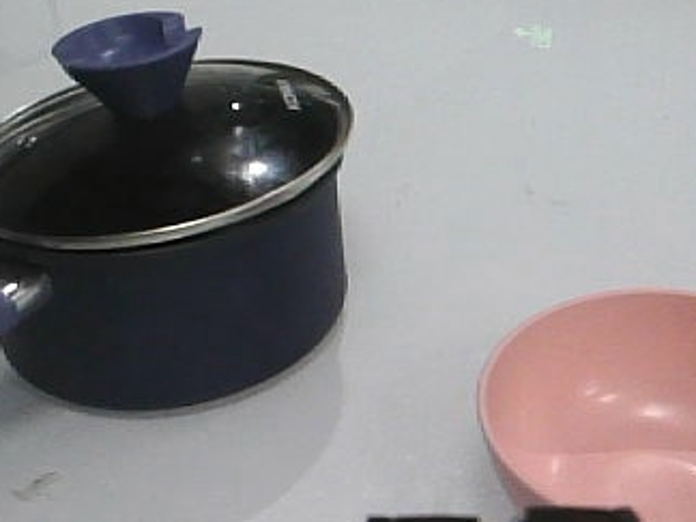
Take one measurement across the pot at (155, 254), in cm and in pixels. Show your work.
Real size ≈ 13.9 cm
Edges: (67, 400), (79, 70)
Apparent size = √((79 − 67)² + (400 − 70)²) = 330 px
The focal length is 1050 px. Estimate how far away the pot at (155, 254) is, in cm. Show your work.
Depth = focal length × real size ÷ apparent size = 1050 × 13.9 ÷ 330 = 44.2 cm
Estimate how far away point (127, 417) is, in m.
0.455
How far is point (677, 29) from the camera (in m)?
0.822
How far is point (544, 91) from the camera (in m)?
0.731
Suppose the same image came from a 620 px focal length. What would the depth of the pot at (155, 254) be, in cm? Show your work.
Depth = focal length × real size ÷ apparent size = 620 × 13.9 ÷ 330 = 26.1 cm
